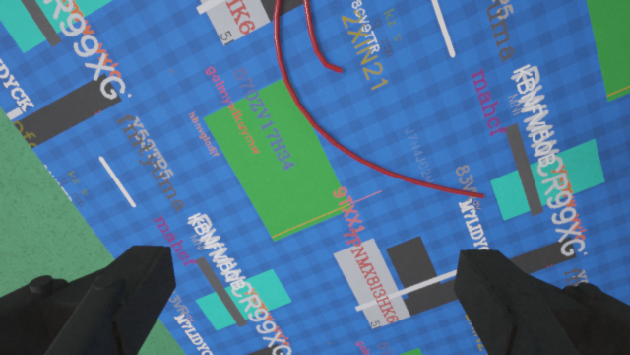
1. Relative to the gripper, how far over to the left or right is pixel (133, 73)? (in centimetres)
Left 17.7 centimetres.
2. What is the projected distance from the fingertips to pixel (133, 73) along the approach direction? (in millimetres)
270 millimetres.
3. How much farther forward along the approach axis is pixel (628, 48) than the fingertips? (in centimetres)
26.2 centimetres.
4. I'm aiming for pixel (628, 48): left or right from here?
Right.
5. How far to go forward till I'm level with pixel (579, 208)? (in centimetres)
25.9 centimetres.
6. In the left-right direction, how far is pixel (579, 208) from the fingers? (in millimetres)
Right 279 millimetres.
